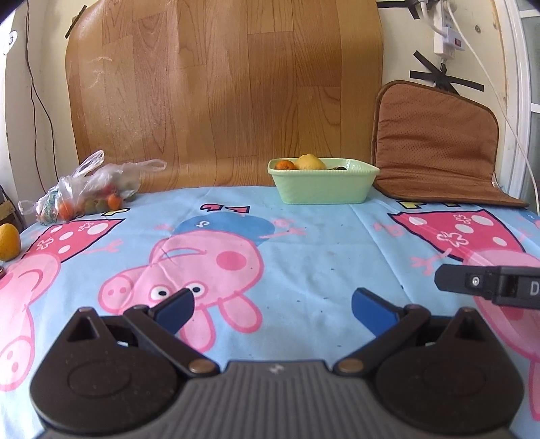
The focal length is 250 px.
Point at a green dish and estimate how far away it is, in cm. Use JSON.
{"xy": [324, 184], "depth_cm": 34.5}
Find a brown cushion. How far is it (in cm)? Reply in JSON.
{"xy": [435, 149], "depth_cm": 45.6}
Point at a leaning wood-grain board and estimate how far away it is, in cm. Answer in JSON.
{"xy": [223, 91], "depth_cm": 43.1}
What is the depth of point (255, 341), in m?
0.152
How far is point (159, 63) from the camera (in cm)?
40.0
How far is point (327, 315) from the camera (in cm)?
16.8
